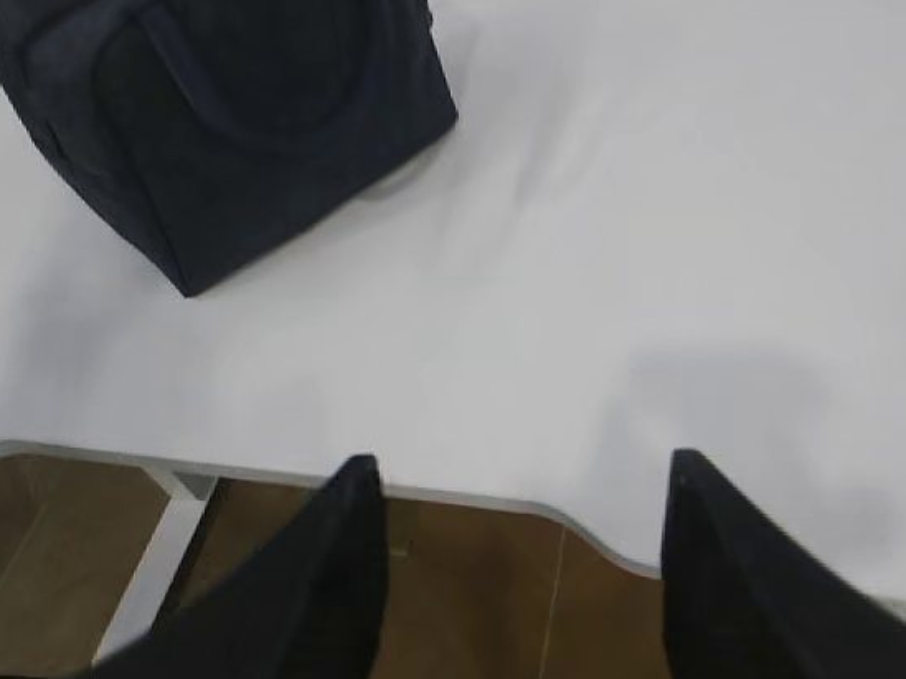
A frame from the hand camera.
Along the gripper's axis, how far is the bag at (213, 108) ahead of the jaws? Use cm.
approx. 34.6 cm
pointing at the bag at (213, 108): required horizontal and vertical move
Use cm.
left: 15.4 cm, then up: 0.6 cm
